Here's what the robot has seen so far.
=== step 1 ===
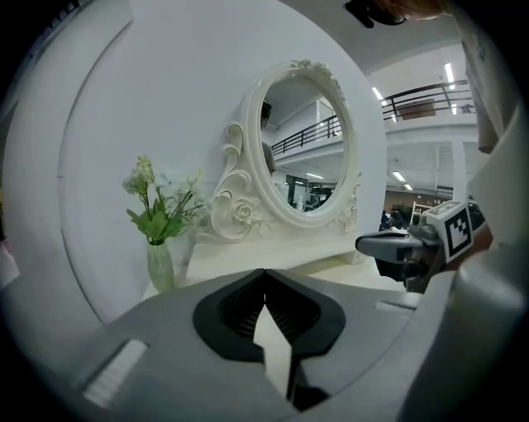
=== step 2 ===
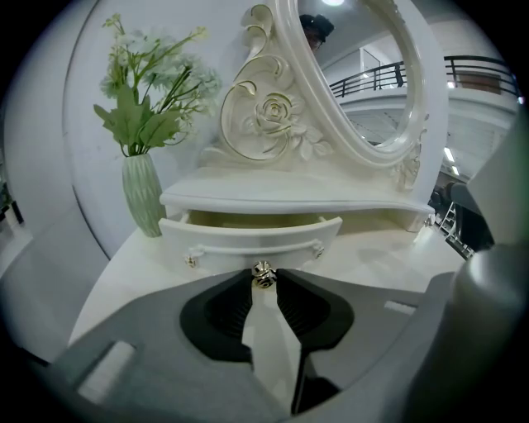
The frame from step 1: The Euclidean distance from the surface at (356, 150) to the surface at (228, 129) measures 58.6 centimeters.
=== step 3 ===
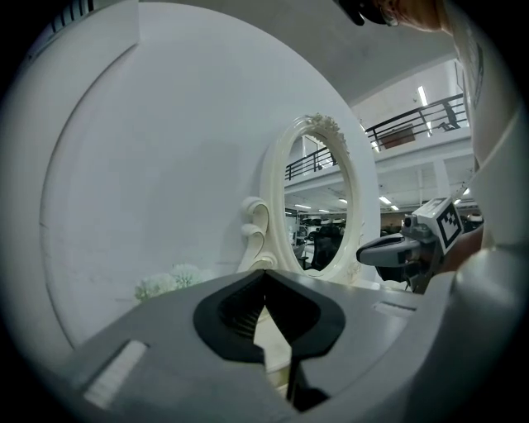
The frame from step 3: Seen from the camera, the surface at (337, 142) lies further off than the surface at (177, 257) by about 25.1 centimeters.
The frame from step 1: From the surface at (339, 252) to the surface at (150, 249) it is 51.1 centimeters.
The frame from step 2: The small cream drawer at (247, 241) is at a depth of 10.1 centimeters.
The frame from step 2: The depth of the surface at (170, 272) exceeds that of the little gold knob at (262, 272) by 2.2 centimeters.
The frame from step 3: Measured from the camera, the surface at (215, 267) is 28.4 centimeters away.
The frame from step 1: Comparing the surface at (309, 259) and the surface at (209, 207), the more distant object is the surface at (309, 259).
